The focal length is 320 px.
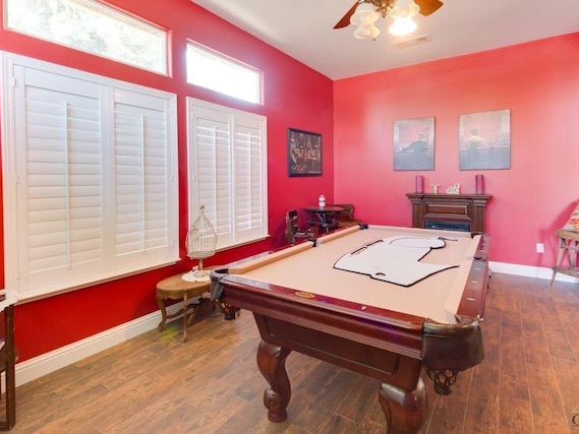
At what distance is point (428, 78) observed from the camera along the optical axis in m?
4.67

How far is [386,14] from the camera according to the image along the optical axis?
7.02 feet

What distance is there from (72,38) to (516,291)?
4.92 meters

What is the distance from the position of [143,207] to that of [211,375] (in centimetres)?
146

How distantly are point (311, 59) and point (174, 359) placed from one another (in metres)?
4.14

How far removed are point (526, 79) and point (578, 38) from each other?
63cm

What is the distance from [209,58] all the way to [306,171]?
81.6 inches

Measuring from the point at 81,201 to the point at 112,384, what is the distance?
127cm

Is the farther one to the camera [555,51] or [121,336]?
[555,51]

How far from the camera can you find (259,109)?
3921mm

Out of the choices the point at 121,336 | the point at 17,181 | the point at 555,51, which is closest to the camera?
the point at 17,181

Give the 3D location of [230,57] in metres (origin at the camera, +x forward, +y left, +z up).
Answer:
(3.53, 0.64, 1.76)

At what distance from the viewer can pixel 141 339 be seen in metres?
2.68

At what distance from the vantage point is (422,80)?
4723mm

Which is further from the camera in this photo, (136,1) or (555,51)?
(555,51)

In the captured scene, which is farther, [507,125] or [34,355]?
[507,125]

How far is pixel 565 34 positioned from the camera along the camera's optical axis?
373 centimetres

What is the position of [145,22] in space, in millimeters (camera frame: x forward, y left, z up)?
(2750, 1223, 1652)

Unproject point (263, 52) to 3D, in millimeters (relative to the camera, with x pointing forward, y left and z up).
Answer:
(3978, 323, 2055)

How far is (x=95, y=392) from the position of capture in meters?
2.03

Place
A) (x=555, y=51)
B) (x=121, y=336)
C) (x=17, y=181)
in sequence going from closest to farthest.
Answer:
(x=17, y=181), (x=121, y=336), (x=555, y=51)

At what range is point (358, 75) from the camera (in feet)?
17.2

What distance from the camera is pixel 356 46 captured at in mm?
4102
